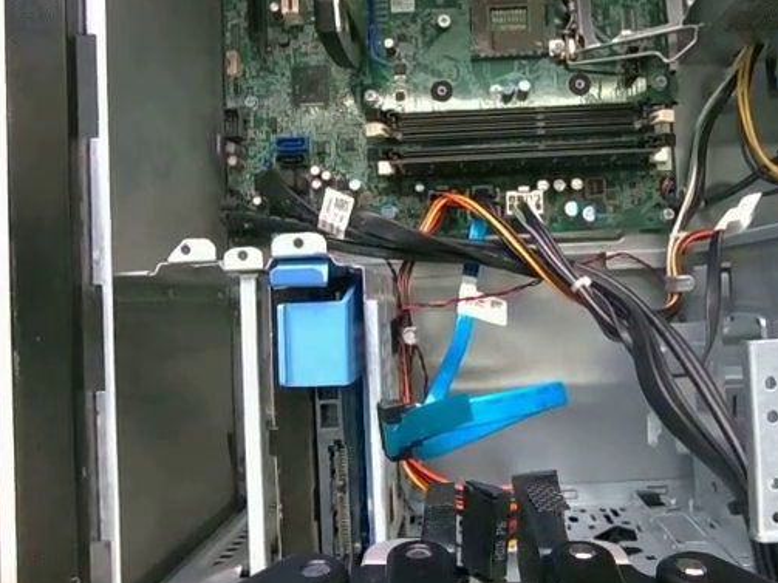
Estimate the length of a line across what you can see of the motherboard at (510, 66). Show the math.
True size ≈ 24.3 cm
Edge pixels: (226, 66), (673, 66)
Apparent size = 673 − 226 = 447 px
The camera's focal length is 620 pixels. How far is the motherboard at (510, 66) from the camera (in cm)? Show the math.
Depth = focal length × true size ÷ apparent size = 620 × 24.3 ÷ 447 = 33.7 cm
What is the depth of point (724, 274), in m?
0.268
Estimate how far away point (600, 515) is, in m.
0.321
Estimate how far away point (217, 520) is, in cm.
30.0
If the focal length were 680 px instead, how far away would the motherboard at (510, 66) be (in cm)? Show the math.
Depth = focal length × true size ÷ apparent size = 680 × 24.3 ÷ 447 = 37.0 cm
